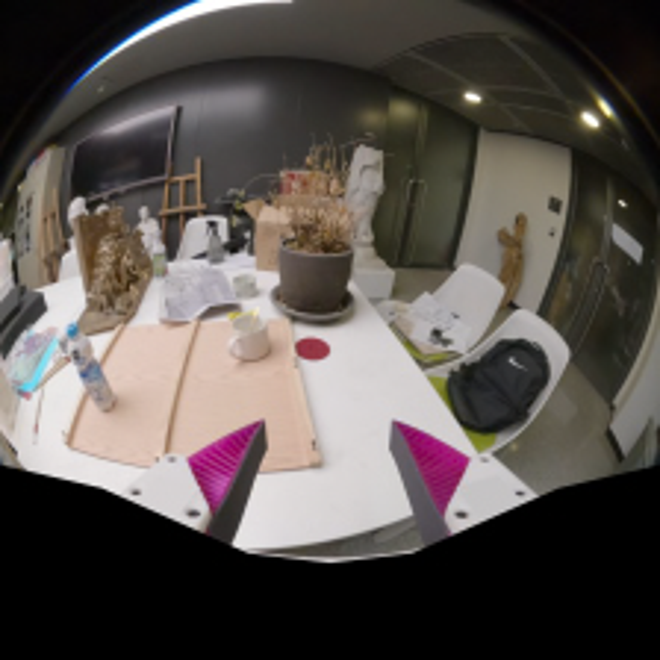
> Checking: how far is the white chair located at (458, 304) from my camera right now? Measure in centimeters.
140.3 centimeters
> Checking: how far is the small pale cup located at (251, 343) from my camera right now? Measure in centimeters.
55.5 centimeters
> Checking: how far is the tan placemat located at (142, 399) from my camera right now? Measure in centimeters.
42.8 centimeters
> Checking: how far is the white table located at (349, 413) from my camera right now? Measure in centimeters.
49.5 centimeters
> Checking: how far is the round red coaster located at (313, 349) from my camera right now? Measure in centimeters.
65.6 centimeters
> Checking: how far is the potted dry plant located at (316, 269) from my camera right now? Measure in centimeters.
67.4 centimeters
